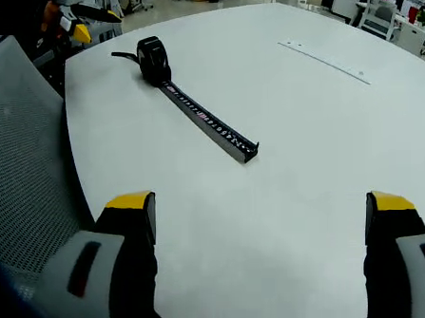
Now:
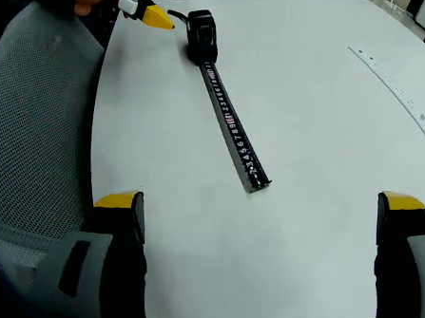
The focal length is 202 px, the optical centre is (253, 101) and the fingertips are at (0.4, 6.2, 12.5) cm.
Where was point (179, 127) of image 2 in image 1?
[160, 136]
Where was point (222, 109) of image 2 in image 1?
[192, 110]
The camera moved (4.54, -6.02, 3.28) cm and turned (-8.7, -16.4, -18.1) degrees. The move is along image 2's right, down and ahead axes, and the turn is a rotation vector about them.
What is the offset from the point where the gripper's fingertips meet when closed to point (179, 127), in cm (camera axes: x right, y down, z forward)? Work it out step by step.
Same point in image 1: (160, 136)
Lens distortion: too large to triangulate
Depth by eye ≈ 26.6 cm
Right of the camera ≈ -10.4 cm
Down from the camera ≈ 3.7 cm
Offset = (right, down, depth) - fingertips = (-10.4, 3.7, 26.6) - (0.4, 6.2, 12.5) = (-10.8, -2.5, 14.1) cm
Between the fingers? no
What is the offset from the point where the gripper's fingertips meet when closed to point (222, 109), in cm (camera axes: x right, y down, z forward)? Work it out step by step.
Same point in image 1: (192, 110)
Lens distortion: small
Corrected for the turn = (192, 110) rotated by (8.7, 16.4, 18.1) degrees = (255, 70)
Parallax in y = 70 - 109 = -39 px
Pixels from centre = 70 - 101 = -31 px
Depth = (focal length × move down - pixels from centre × move ahead) / parallax = (202 × (-6.02) - (-31) × 3.28) / (-39) = (-1216.04 - (-101.68)) / (-39) = -1114.36 / (-39) = 28.6 cm
Right of the camera ≈ -4.6 cm
Down from the camera ≈ 1.2 cm
Offset = (right, down, depth) - fingertips = (-4.6, 1.2, 28.6) - (0.4, 6.2, 12.5) = (-5.0, -5.0, 16.1) cm
Between the fingers? no
